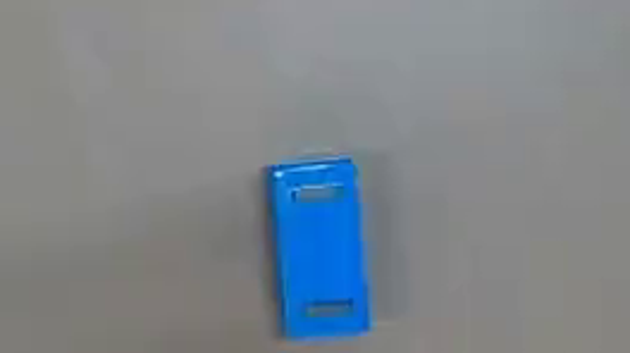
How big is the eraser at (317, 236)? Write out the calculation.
True size ≈ 10.9 cm
Edges: (311, 158), (325, 336)
Size in pixels = √((325 − 311)² + (336 − 158)²) = 179 px
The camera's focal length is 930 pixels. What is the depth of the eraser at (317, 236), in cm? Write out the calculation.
Distance = focal length × true size / size in pixels = 930 × 10.9 / 179 = 56.6 cm
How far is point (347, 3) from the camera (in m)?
0.575
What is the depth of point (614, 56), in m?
0.583
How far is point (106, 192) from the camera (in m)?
0.585
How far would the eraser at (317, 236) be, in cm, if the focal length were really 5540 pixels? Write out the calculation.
Distance = focal length × true size / size in pixels = 5540 × 10.9 / 179 = 337.4 cm
